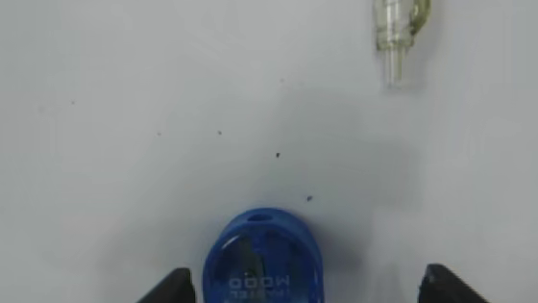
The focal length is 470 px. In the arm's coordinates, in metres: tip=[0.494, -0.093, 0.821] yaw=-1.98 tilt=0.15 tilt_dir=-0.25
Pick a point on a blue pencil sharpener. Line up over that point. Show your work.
Blue pencil sharpener: at (266, 280)
Where the gripper would land: (305, 250)
Offset right in the image ≈ -0.012 m
Offset up in the image ≈ -0.008 m
Image right, in the arm's axes = (cos(yaw), sin(yaw)) = (cos(-1.98), sin(-1.98)) = (-0.398, -0.917)
Image up, in the arm's axes = (-sin(yaw), cos(yaw)) = (0.917, -0.398)
Move = offset right × image right + offset up × image up = -0.012 × (-0.398, -0.917) + (-0.008) × (0.917, -0.398) = (-0.003, 0.014) m
New position = tip + move = (0.494, -0.093) + (-0.003, 0.014) = (0.491, -0.079) m
Length of the move = √((-0.003)² + 0.014²) = 0.014 m
Lined up before the move (within 0.02 m)? 0.014 < 0.02, so yes
